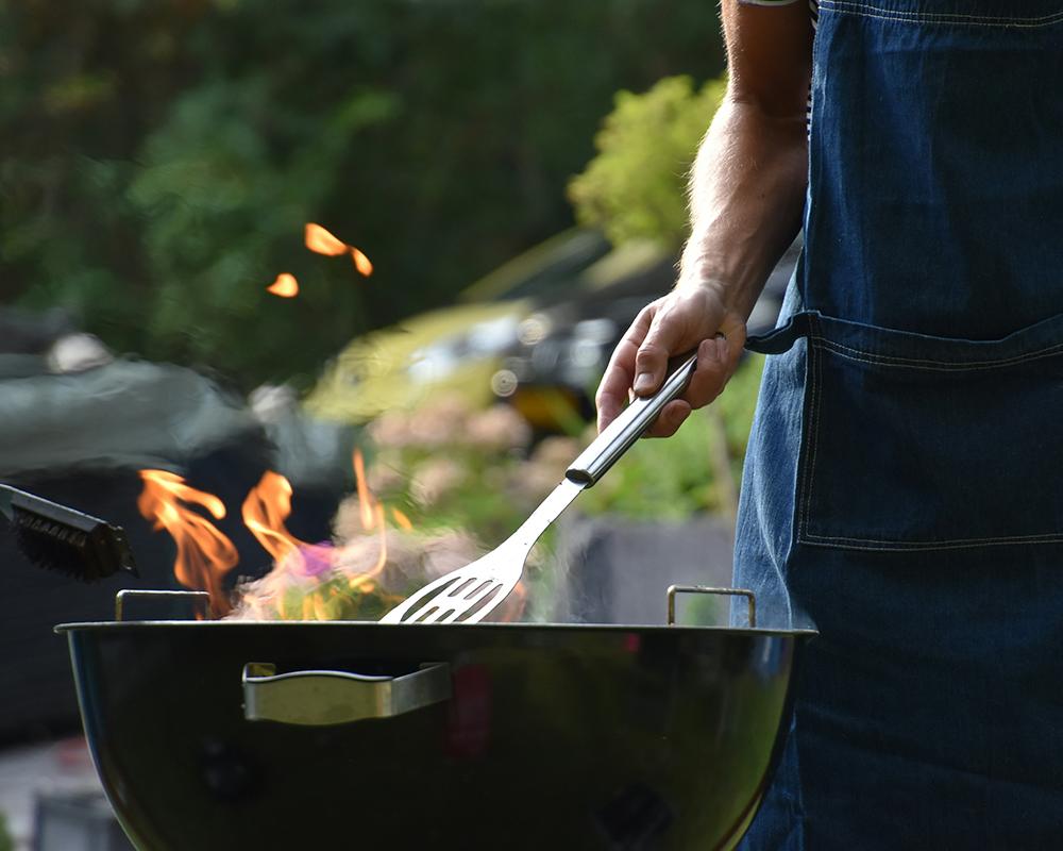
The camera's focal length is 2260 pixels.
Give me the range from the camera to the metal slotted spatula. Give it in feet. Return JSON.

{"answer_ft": 5.9}

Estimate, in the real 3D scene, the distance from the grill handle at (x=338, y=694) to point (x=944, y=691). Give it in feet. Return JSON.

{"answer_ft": 2.0}

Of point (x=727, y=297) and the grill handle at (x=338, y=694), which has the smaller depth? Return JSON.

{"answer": "grill handle at (x=338, y=694)"}

